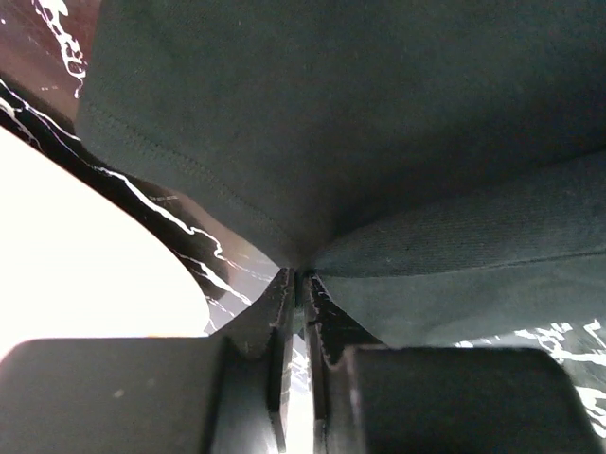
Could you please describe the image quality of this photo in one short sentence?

The image is slightly soft and grainy, with an overexposed bright area on the left.

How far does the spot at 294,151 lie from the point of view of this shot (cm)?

14.4

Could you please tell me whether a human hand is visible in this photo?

No, there isn't one.

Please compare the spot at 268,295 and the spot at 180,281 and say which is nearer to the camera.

spot at 268,295

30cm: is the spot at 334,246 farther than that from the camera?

no

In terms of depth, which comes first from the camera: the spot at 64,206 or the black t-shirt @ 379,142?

black t-shirt @ 379,142

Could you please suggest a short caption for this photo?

Gripper at a dark cloth on a marbled surface

